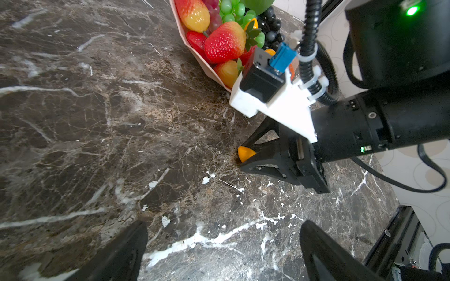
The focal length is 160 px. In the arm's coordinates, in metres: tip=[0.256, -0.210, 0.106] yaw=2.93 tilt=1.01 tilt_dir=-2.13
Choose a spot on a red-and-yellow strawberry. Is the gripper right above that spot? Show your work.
Red-and-yellow strawberry: pixel (225, 69)
Going straight down, the gripper lands at: (177, 228)
Error right in the picture ~ 0.027 m
Error up in the picture ~ 0.180 m
Picture right, in the arm's axes = (cos(yaw), sin(yaw)) = (cos(2.93), sin(2.93)) = (-0.978, 0.210)
Picture up, in the arm's axes = (-sin(yaw), cos(yaw)) = (-0.210, -0.978)
Move = error right * picture right + error up * picture up = 0.027 * (-0.978, 0.210) + 0.180 * (-0.210, -0.978) = (-0.064, -0.170) m
Goal = tip + move = (0.256, -0.210) + (-0.064, -0.170) = (0.192, -0.380) m
Distance to move = sqrt((-0.064)**2 + (-0.170)**2) = 0.182 m
Lined up (within 0.02 m)? 0.182 >= 0.02, so no
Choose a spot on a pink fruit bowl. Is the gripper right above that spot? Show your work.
Pink fruit bowl: pixel (207, 67)
Going straight down, the gripper lands at: (177, 228)
Error right in the picture ~ 0.000 m
Error up in the picture ~ 0.168 m
Picture right, in the arm's axes = (cos(yaw), sin(yaw)) = (cos(2.93), sin(2.93)) = (-0.978, 0.210)
Picture up, in the arm's axes = (-sin(yaw), cos(yaw)) = (-0.210, -0.978)
Move = error right * picture right + error up * picture up = 0.000 * (-0.978, 0.210) + 0.168 * (-0.210, -0.978) = (-0.035, -0.164) m
Goal = tip + move = (0.256, -0.210) + (-0.035, -0.164) = (0.221, -0.374) m
Distance to move = sqrt((-0.035)**2 + (-0.164)**2) = 0.168 m
Lined up (within 0.02 m)? 0.168 >= 0.02, so no
